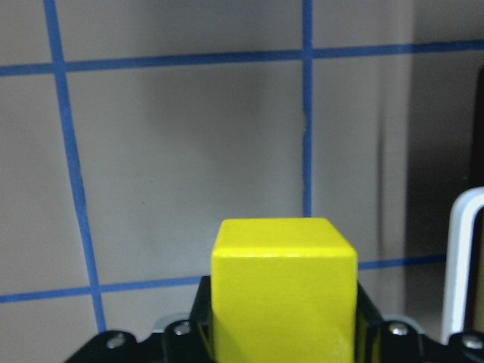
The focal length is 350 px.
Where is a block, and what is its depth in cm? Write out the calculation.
Pixel: (284, 271)
Endpoints: (212, 290), (356, 290)
Span in the image = 356 - 212 = 144 px
True span ≈ 5.0 cm
Depth = focal length * true span / span in the image = 350 * 5.0 / 144 = 12.2 cm
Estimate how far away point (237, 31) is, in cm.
34.8
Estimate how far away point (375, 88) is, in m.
0.375
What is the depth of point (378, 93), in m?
0.376
